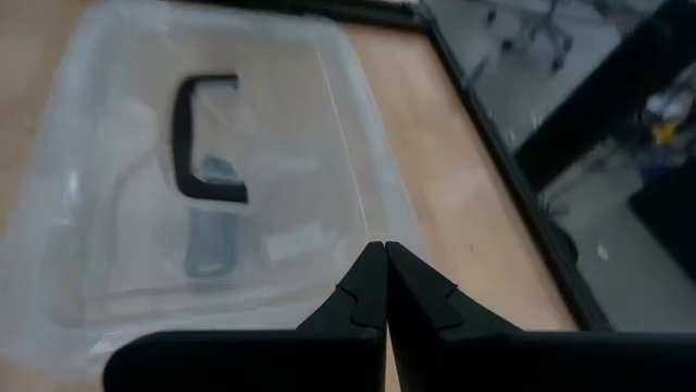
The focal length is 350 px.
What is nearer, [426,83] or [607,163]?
[426,83]

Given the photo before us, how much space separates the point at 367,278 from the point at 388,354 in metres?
0.262

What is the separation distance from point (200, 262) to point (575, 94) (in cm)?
99.1

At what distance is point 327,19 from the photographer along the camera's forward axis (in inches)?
24.00

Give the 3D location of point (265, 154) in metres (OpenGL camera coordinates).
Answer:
(-0.096, 0.050, -0.401)

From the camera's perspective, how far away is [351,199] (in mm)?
398

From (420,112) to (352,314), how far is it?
0.496 metres

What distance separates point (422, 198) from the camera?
0.428 meters

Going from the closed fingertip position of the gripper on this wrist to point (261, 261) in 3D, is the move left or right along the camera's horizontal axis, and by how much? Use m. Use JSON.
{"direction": "left", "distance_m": 0.094}

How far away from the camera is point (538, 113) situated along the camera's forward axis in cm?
240.1

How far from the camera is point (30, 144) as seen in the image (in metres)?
0.334

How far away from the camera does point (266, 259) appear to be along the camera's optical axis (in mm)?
332

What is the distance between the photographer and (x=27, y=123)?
34.4cm

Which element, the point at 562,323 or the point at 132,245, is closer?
the point at 132,245

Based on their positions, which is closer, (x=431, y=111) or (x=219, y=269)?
(x=219, y=269)

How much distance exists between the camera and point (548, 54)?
9.677ft

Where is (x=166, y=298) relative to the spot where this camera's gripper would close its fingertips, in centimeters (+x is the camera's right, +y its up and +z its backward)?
(-16.3, -6.5, -18.2)

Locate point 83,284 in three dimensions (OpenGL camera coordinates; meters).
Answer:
(-0.214, -0.069, -0.280)

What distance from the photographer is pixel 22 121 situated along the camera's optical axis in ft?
1.130

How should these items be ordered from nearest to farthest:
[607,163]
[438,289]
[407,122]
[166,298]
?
[438,289]
[166,298]
[407,122]
[607,163]

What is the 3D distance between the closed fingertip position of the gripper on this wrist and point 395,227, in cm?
28.8

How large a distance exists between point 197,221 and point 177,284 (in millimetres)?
63

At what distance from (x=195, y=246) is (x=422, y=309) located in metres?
0.298

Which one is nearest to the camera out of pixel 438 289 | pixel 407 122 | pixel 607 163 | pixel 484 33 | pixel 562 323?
pixel 438 289

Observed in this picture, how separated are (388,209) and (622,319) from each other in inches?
62.67

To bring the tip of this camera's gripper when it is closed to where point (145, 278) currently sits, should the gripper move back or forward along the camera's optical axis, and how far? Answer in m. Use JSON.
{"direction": "forward", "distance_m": 0.185}

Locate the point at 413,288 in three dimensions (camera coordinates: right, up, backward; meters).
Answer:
(0.013, -0.019, -0.075)
